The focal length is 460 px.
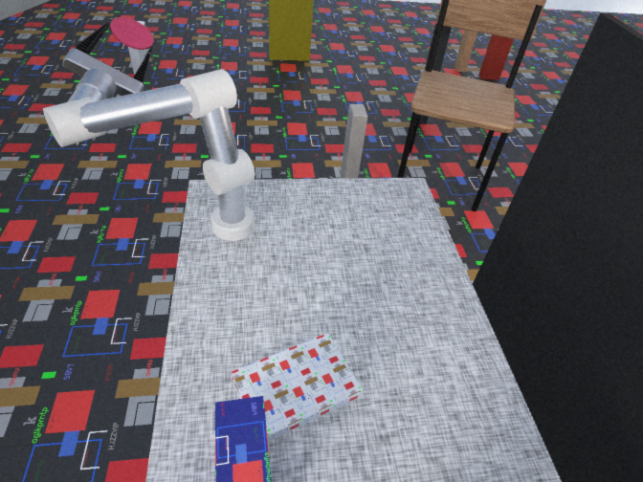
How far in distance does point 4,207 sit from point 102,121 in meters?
1.53

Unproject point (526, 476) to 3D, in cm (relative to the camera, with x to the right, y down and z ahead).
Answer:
(29.8, 34.3, 65.6)

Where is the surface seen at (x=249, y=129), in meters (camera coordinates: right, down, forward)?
(-0.403, -0.621, 2.546)

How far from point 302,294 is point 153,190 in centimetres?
148.4

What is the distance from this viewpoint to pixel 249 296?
853 mm

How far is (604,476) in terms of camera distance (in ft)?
3.13

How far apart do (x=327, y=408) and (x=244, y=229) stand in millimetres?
409

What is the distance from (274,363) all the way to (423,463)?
268 millimetres

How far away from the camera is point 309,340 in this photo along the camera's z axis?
0.77m

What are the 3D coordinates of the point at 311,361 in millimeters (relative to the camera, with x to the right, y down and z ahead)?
(-16, 196, 743)

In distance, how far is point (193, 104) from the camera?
30.91 inches

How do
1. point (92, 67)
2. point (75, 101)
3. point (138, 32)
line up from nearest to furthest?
point (75, 101)
point (92, 67)
point (138, 32)

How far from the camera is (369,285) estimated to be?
2.933 feet

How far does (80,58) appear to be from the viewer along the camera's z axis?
33.75 inches

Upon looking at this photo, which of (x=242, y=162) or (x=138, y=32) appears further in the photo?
(x=138, y=32)

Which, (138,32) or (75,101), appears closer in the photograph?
(75,101)

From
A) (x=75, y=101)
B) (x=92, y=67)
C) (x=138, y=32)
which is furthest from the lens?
(x=138, y=32)

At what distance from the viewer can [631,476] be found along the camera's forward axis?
879mm

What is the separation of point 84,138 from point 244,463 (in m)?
0.62

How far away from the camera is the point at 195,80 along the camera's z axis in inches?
30.17

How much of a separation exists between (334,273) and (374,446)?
0.34 m

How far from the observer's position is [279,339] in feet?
2.60
